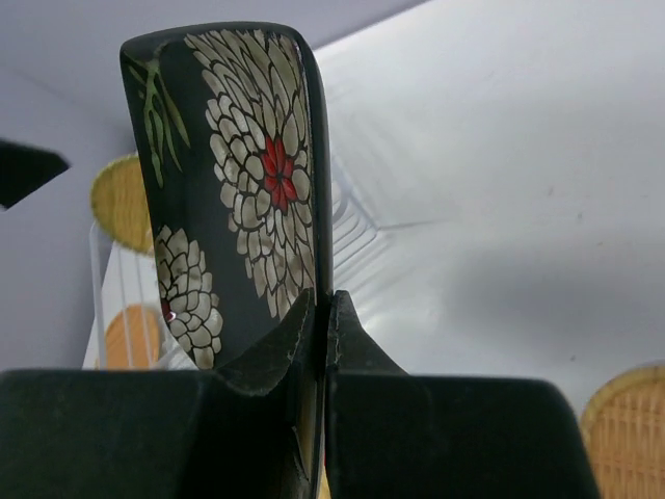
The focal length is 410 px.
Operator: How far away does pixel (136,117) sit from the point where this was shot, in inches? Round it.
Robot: 8 inches
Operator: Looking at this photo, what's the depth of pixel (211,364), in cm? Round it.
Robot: 24 centimeters
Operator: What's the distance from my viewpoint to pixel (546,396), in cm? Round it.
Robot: 3 centimeters
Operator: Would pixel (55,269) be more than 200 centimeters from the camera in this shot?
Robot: no
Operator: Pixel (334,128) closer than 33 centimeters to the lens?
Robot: no
